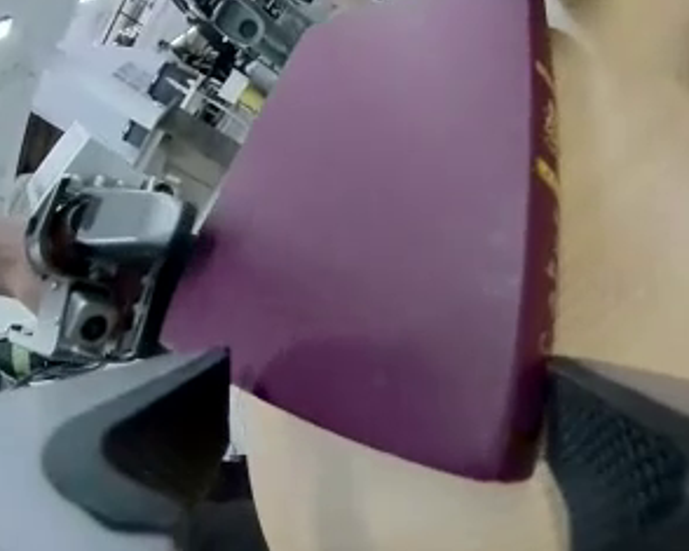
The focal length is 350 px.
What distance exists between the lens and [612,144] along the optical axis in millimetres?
106

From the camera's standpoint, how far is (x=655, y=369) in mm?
81

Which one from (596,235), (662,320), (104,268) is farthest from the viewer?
(104,268)

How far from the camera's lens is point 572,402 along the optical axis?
6.7 cm

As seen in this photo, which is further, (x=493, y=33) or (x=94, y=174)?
(x=94, y=174)

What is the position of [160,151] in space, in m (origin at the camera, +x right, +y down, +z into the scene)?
(-1.110, -0.691, 1.921)

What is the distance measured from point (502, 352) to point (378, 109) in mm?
91

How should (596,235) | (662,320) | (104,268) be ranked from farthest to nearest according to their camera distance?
(104,268) > (596,235) > (662,320)

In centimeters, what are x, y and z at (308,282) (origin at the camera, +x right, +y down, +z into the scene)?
(-1.2, 0.2, 11.8)

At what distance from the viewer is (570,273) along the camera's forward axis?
0.111 metres

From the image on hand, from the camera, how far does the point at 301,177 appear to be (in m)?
0.128

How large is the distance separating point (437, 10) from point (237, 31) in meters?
3.268

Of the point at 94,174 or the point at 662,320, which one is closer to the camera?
the point at 662,320

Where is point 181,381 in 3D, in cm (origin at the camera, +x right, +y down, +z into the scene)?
(-3.3, 2.2, 7.1)

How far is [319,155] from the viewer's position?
0.413 ft

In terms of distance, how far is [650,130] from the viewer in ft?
0.307

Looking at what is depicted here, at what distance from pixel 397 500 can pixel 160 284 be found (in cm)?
19.0

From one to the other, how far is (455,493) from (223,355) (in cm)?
9.8

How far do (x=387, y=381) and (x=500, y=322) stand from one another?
3.4 cm

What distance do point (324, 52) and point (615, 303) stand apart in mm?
157

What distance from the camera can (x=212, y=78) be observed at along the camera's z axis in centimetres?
378.1

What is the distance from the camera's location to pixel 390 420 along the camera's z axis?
0.094 metres

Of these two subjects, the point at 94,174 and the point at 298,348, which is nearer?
the point at 298,348
